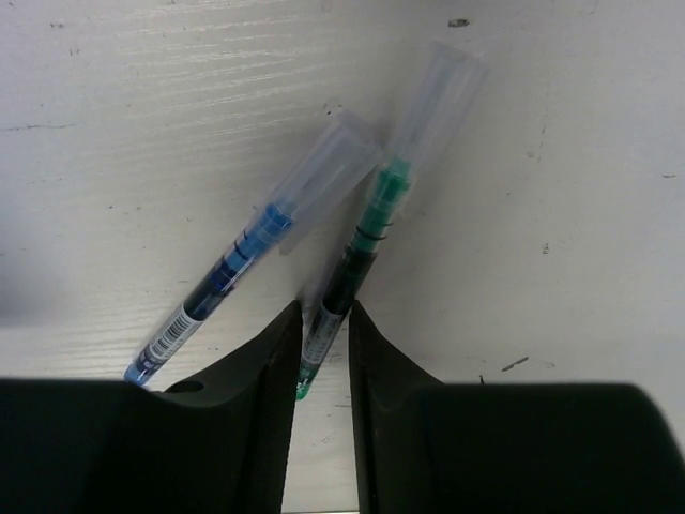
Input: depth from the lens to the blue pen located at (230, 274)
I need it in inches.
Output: 5.1 inches
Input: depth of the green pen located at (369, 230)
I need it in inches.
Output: 4.9 inches
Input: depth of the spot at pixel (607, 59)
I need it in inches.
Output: 3.7 inches
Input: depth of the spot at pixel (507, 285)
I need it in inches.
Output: 5.6 inches
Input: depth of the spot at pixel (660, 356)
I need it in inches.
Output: 6.7 inches
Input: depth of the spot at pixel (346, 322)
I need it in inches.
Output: 6.1 inches
